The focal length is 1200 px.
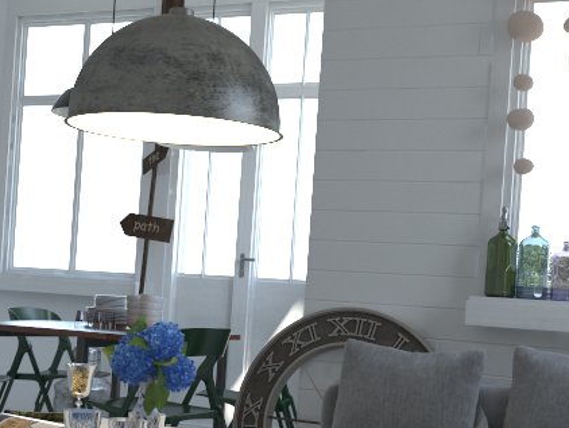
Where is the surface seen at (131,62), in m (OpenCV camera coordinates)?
(-0.39, -0.38, 3.05)

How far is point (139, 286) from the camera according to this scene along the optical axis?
880 centimetres

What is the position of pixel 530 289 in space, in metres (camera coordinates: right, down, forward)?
(2.46, 0.76, 12.08)

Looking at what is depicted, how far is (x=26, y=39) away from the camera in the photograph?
32.2ft

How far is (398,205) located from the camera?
578 centimetres

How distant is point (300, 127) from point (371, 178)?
289 cm

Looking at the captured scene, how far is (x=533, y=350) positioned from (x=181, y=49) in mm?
2573

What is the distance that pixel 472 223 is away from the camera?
221 inches

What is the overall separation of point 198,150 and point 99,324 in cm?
2796

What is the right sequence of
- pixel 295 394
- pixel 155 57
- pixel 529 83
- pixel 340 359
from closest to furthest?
pixel 155 57 → pixel 529 83 → pixel 340 359 → pixel 295 394

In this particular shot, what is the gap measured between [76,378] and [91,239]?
599 cm

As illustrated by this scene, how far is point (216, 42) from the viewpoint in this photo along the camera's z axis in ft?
10.2

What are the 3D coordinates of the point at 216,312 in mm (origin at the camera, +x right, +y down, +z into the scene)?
(-506, 731, 8830)

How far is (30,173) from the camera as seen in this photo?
967cm

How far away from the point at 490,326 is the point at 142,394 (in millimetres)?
2559

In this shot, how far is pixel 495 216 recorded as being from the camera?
557 centimetres

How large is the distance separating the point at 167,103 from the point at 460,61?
297 centimetres

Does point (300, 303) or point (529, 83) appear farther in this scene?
point (300, 303)

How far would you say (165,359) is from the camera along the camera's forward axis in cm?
317

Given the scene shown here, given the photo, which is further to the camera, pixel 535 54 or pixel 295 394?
pixel 295 394

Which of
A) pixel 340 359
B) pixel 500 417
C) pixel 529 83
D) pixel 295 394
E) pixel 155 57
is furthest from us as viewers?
pixel 295 394

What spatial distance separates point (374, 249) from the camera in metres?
5.81
